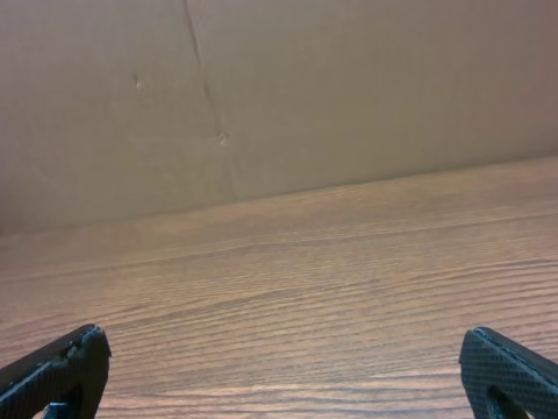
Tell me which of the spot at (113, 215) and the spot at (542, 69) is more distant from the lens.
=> spot at (113, 215)
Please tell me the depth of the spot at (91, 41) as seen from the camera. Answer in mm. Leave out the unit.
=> 528
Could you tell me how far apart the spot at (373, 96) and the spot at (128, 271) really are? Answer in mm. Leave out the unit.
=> 430
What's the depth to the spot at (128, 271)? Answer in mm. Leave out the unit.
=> 510
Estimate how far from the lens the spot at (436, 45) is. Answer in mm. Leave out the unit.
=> 522
